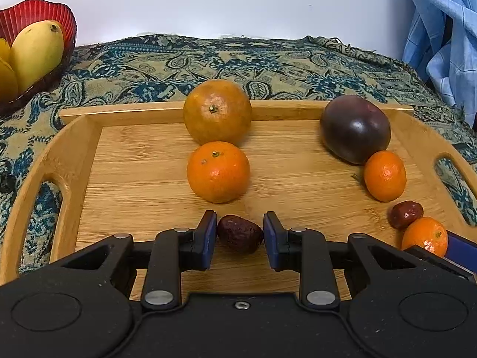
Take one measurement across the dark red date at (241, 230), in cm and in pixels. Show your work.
Real span ≈ 2.1 cm
Edge pixels: (232, 251), (246, 219)
Span in pixels = sqrt((246 - 232)^2 + (251 - 219)^2) = 35 px
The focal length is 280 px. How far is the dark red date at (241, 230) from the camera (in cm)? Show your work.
Depth = focal length * real span / span in pixels = 280 * 2.1 / 35 = 16.8 cm
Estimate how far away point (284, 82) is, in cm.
34.4
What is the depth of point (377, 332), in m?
0.044
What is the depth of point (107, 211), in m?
0.174
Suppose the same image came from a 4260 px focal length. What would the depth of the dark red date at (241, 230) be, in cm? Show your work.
Depth = focal length * real span / span in pixels = 4260 * 2.1 / 35 = 255.6 cm
